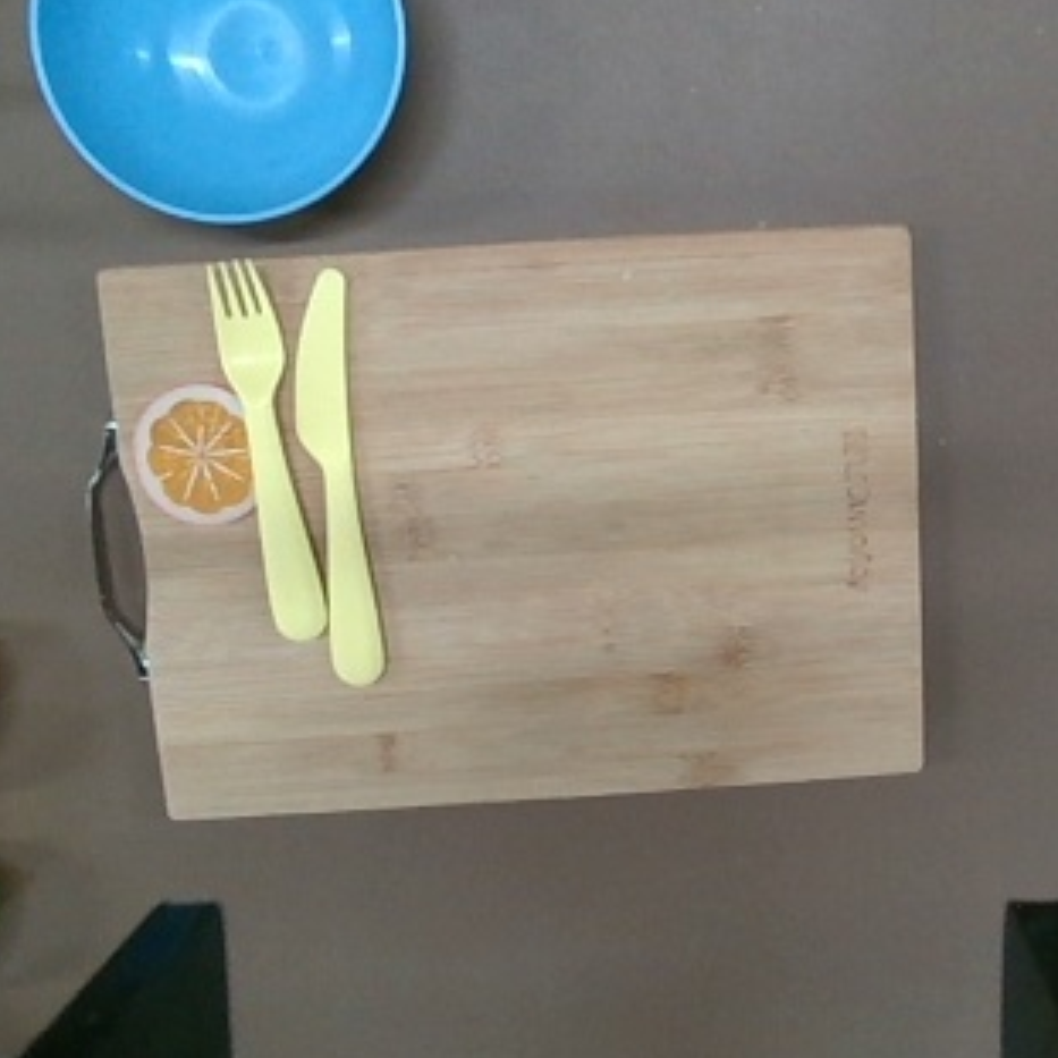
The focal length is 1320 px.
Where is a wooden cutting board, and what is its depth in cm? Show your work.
Pixel: (641, 443)
Edges: (139, 542), (917, 502)
Apparent size = sqrt((917 - 139)**2 + (542 - 502)**2) = 779 px
Actual size ~ 32.3 cm
Depth = focal length * actual size / apparent size = 1320 * 32.3 / 779 = 54.7 cm
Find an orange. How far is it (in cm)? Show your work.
Pixel: (188, 450)
Edges: (192, 386), (192, 522)
Apparent size = 522 - 386 = 136 px
Actual size ~ 5.6 cm
Depth = focal length * actual size / apparent size = 1320 * 5.6 / 136 = 54.4 cm
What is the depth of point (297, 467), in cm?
53.7
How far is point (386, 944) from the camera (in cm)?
59.1
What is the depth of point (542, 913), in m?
0.59
